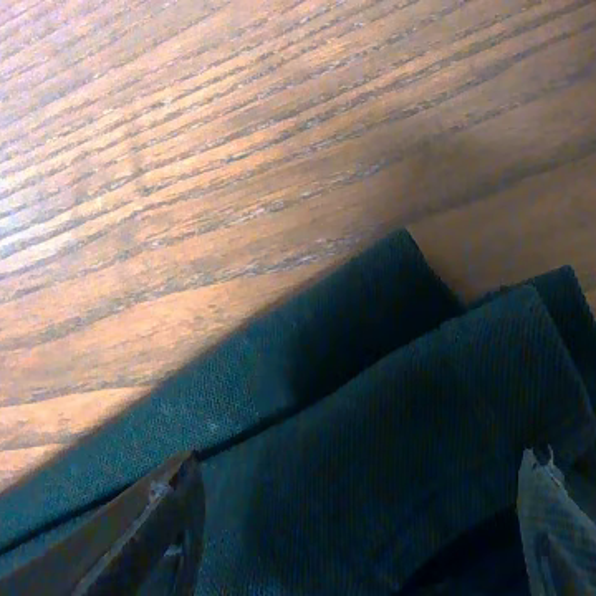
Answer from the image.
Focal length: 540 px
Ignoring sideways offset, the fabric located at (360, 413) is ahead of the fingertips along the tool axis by 26 millimetres.
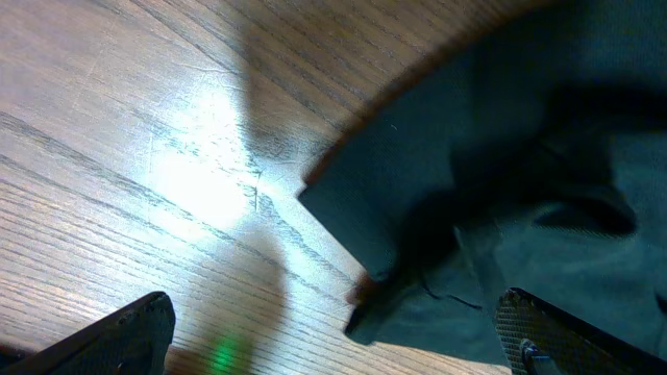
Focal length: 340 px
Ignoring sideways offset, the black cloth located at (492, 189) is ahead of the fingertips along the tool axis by 90 millimetres.
